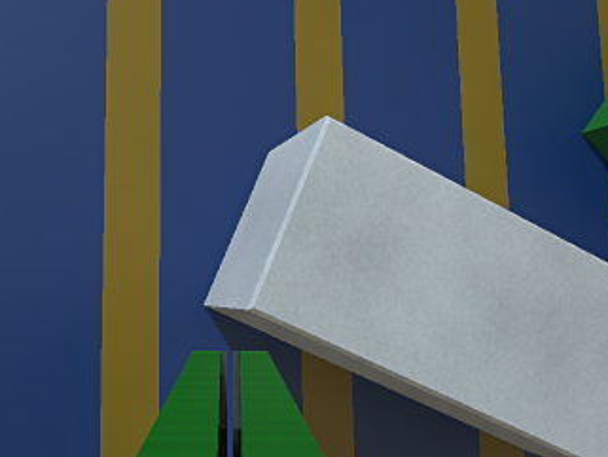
Which one is more in the foreground, the surface at (372, 207) or the surface at (239, 73)?

The surface at (372, 207).

Camera-to-surface at (237, 129) range, in centimeters?

About 16.0 centimeters.

What depth would a depth sensor at the camera report for the block at pixel (455, 304), in centimeters?

About 13.4 centimeters.

From where this photo was taken, how far away is the surface at (21, 116), in centimeters?

About 14.1 centimeters.

How far is the surface at (455, 57) from where the picture was taken, in centimeters?

About 18.4 centimeters.

What distance is the surface at (438, 431) from the camera at, in centimeters?

About 17.2 centimeters.

How much distance separates the camera from the surface at (542, 219), in centimeters?

About 18.9 centimeters.

Based on this photo, what's the distance between the surface at (239, 73) and the block at pixel (455, 304), in centimeters?

About 7.5 centimeters.

